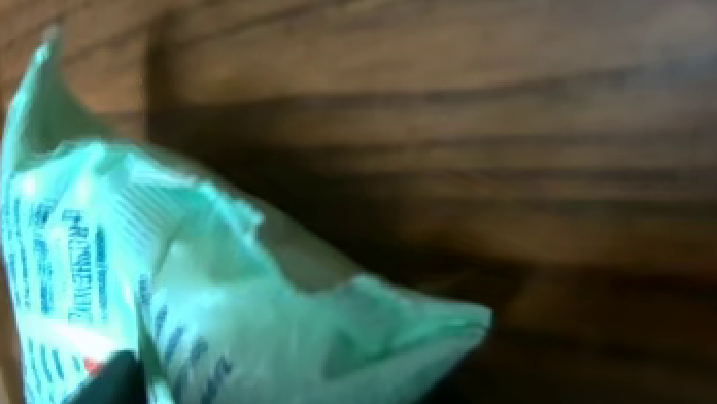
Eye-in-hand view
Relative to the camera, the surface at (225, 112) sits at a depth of 11 cm.
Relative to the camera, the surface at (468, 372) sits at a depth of 10 cm.
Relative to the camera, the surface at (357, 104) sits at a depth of 9 cm.
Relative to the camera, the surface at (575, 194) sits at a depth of 8 cm.
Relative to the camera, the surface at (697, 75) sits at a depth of 7 cm.
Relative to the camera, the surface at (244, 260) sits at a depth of 8 cm.
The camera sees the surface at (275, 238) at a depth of 8 cm.
